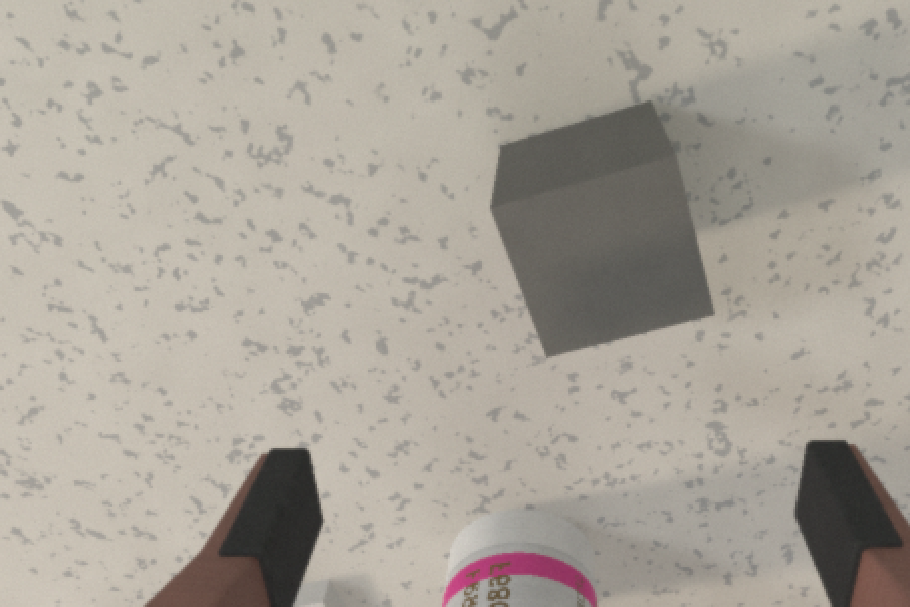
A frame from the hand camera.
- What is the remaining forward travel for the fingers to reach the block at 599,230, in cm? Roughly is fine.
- It's 4cm.
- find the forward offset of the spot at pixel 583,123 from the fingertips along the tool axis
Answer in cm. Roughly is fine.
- Estimated 8cm.
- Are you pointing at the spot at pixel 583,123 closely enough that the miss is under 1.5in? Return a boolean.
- false
